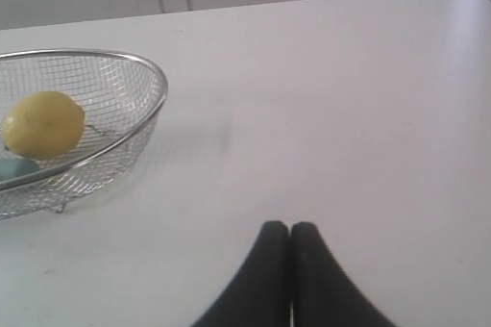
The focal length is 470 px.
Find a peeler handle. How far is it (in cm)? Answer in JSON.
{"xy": [5, 171], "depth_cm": 40.1}
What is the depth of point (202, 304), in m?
0.29
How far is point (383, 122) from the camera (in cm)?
43.2
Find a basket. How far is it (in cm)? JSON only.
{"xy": [157, 100], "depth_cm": 39.9}
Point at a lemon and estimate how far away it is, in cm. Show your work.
Position in the image: (44, 124)
Opposite edges: (44, 91), (44, 160)
Size in pixels = 160 − 91 = 69 px
True size ≈ 6.0 cm
Distance = focal length × true size ÷ size in pixels = 470 × 6.0 ÷ 69 = 40.9 cm
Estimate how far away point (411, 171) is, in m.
0.37
